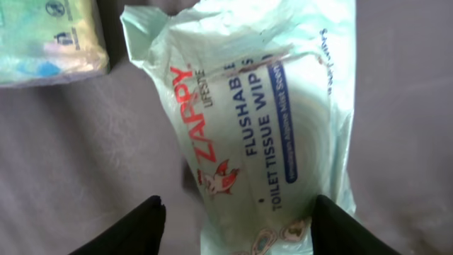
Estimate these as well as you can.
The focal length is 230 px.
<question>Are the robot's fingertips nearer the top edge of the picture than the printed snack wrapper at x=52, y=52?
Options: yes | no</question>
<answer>no</answer>
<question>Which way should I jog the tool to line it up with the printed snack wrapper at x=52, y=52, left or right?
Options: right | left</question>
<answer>left</answer>
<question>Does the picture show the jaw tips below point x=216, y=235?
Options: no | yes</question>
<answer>no</answer>
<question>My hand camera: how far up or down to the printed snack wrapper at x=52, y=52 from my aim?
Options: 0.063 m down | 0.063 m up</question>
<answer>0.063 m up</answer>
